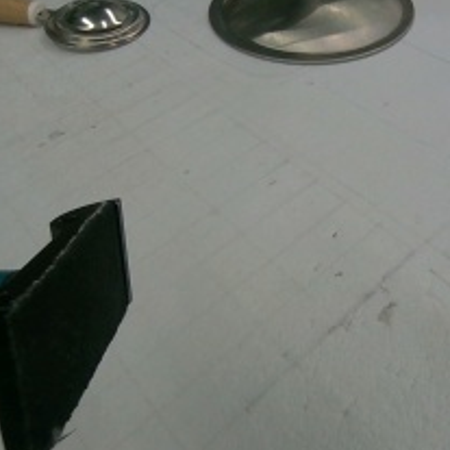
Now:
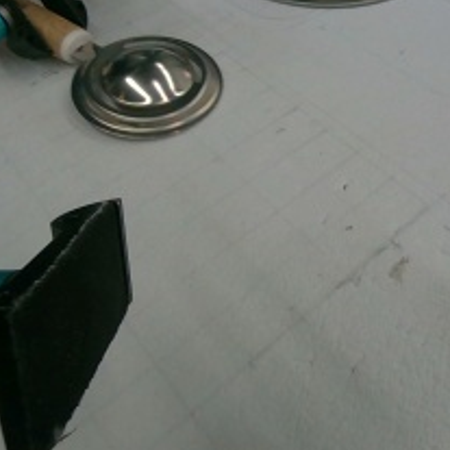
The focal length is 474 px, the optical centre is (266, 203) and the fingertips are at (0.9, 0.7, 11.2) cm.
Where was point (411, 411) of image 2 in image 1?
out of view
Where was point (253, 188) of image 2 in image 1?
[247, 238]
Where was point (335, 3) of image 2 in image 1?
[323, 59]
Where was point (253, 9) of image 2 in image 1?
[245, 68]
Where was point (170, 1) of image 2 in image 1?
[168, 62]
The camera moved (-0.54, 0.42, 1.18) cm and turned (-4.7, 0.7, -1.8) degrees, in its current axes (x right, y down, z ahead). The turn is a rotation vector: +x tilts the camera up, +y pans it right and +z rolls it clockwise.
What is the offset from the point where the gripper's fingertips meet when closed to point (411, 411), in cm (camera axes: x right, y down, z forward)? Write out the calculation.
In image 1: out of view, so can't triangulate
Depth ≈ 14.5 cm
Right of the camera = (x − centre x) × depth ÷ focal length = (411 − 266) × 14.5 ÷ 474 = 4.4 cm
Down from the camera = (y − centre y) × depth ÷ focal length = (411 − 203) × 14.5 ÷ 474 = 6.4 cm
From the fingertips = (right, down, depth) − fingertips = (4.4, 6.4, 14.5) − (0.9, 0.7, 11.2) = (3.5, 5.7, 3.3) cm
Is that point where the fingertips would close? no
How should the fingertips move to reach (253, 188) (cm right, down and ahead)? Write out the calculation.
In image 1: (247, 238)
Lens distortion: small
With the camera's turn undone = (247, 238) rotated by (4.7, -0.7, 1.8) degrees = (241, 198)
Parallax in x = 241 − 253 = -12 px
Pixels from centre = 241 − 266 = -25 px
Depth = (focal length × move right − pixels from centre × move ahead) ÷ parallax = (474 × (-0.54) − (-25) × 1.18) ÷ (-12) = (-255.96 − (-29.5)) ÷ (-12) = -226.46 ÷ (-12) = 18.9 cm
Right of the camera = (x − centre x) × depth ÷ focal length = (253 − 266) × 18.9 ÷ 474 = -0.5 cm
Down from the camera = (y − centre y) × depth ÷ focal length = (188 − 203) × 18.9 ÷ 474 = -0.6 cm
From the fingertips = (right, down, depth) − fingertips = (-0.5, -0.6, 18.9) − (0.9, 0.7, 11.2) = (-1.4, -1.3, 7.7) cm
Is that point where the fingertips would close? no
